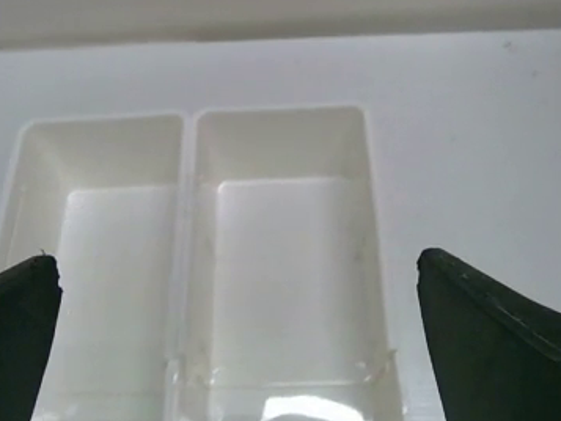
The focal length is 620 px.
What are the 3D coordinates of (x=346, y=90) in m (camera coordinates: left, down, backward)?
(-0.065, -0.120, -0.615)

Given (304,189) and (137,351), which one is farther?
(304,189)

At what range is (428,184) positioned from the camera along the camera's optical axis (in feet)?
1.828

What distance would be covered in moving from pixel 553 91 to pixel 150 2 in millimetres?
410

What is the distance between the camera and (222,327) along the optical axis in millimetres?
495

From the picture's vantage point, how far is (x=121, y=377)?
475 mm

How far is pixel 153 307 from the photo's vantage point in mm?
502

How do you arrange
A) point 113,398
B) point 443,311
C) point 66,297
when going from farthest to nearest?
1. point 66,297
2. point 113,398
3. point 443,311

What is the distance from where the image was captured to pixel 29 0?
2.006ft

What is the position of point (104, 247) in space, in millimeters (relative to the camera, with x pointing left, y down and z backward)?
(151, 31, -530)

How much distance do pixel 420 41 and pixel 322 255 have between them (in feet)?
0.883

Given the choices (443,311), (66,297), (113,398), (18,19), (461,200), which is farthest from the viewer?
(18,19)

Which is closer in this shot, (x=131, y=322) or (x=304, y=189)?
(x=131, y=322)

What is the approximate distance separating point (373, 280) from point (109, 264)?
22.3 centimetres

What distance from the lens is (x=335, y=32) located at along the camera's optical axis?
2.186 ft

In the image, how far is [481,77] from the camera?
61.7cm

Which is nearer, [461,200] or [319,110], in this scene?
[319,110]

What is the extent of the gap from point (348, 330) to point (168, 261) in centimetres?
15.8

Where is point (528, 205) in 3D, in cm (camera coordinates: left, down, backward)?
(-21.4, -0.5, -54.3)

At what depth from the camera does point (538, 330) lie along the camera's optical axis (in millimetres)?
93

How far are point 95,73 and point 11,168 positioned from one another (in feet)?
0.678

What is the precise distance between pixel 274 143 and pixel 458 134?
183mm

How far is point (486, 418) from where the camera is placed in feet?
0.350
